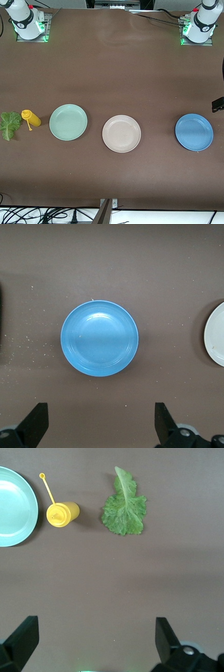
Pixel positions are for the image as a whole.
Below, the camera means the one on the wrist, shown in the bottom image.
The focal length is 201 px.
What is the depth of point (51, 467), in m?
0.496
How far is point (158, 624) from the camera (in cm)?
14.0
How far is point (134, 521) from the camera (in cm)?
51.7
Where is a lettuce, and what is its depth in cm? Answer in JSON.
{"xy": [125, 509], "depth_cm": 50.3}
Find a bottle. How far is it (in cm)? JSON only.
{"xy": [63, 513], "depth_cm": 37.7}
